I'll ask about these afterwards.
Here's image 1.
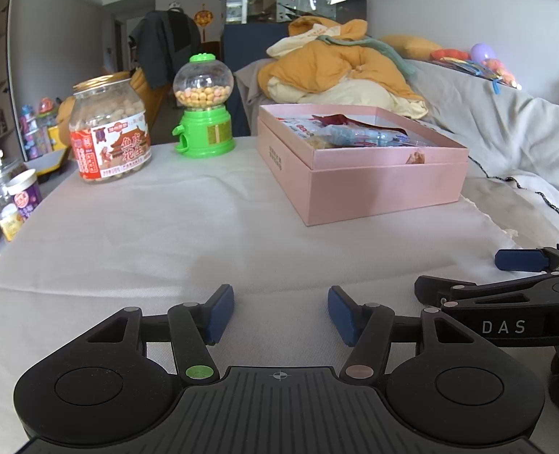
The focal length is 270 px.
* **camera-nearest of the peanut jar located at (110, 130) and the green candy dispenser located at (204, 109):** the peanut jar
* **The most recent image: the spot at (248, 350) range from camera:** 13 centimeters
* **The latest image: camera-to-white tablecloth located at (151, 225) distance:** 22 centimeters
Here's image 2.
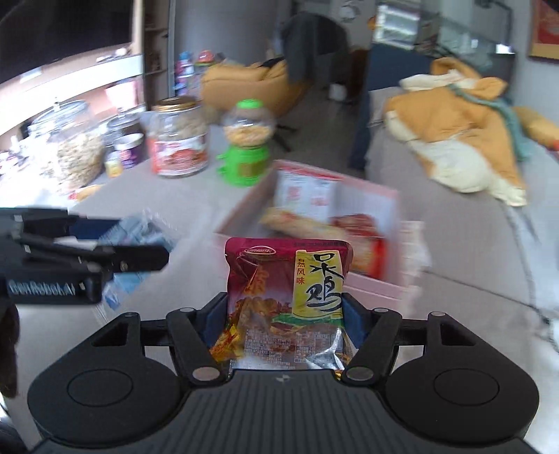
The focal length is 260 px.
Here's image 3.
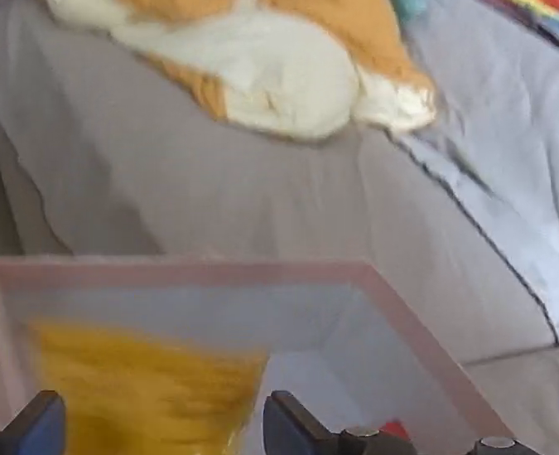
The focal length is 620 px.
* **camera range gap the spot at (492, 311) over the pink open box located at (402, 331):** 38 centimeters
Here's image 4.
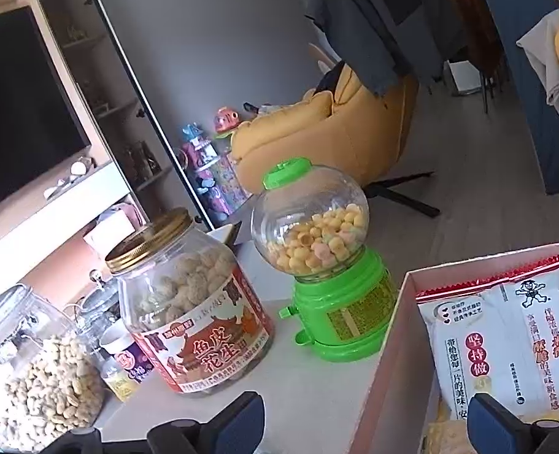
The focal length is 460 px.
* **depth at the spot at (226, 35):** 371 centimeters
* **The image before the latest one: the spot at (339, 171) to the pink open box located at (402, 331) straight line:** 49 centimeters
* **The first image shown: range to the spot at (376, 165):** 21 centimeters
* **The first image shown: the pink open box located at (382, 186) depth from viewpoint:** 22 centimeters
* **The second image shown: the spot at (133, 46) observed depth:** 158 centimeters
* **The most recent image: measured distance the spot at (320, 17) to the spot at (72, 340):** 111 centimeters
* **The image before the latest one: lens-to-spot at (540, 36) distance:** 95 centimeters
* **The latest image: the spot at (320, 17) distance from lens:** 131 centimeters
